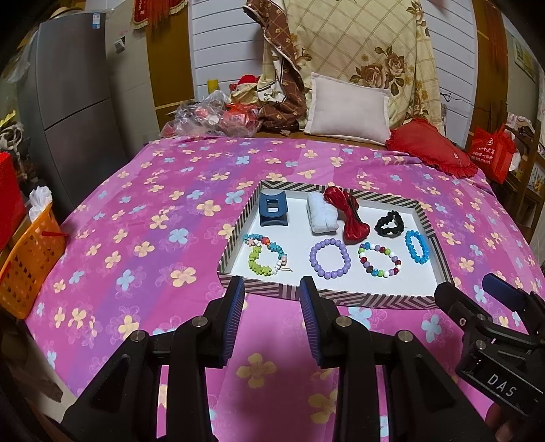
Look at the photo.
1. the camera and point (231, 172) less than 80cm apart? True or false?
true
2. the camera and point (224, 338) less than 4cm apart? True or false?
false
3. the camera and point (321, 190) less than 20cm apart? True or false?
false
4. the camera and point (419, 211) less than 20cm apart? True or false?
false
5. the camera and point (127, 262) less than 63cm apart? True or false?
true
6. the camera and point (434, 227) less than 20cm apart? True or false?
false
